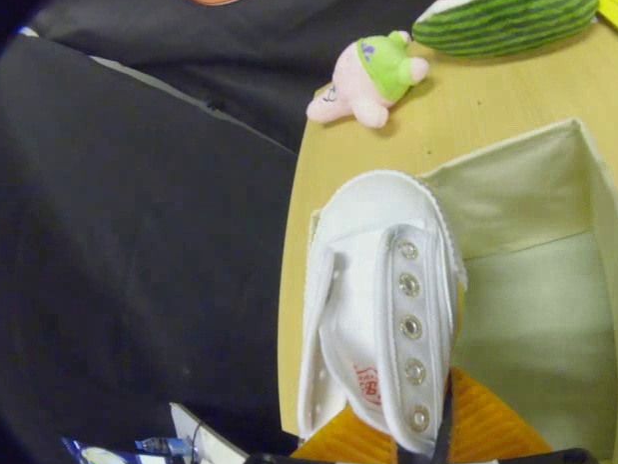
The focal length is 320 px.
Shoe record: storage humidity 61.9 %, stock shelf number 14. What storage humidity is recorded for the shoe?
The recorded storage humidity for the shoe is 61.9 %.
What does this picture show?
A white shoe without laces is held by an orange gripper above a table with a fabric bin and some toys on it.
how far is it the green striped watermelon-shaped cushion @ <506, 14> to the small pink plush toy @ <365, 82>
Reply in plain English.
Straight line: 9 inches.
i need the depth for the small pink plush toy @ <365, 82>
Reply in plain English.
17 inches from the camera.
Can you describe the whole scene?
A gripper with orange fingers is at a white lace-up style shoe beside an open, pale green fabric bin on a light wooden table. A pink and green plush toy and a green striped object lie farther back on the table. Dark fabric covers much of the left side.
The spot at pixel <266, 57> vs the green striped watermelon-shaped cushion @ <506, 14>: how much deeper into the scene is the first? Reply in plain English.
About 16 inches further away.
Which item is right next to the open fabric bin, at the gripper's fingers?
A white shoe
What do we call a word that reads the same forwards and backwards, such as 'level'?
A word that reads the same in both directions is called a palindrome.
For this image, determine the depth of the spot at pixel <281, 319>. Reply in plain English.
About 20 inches.
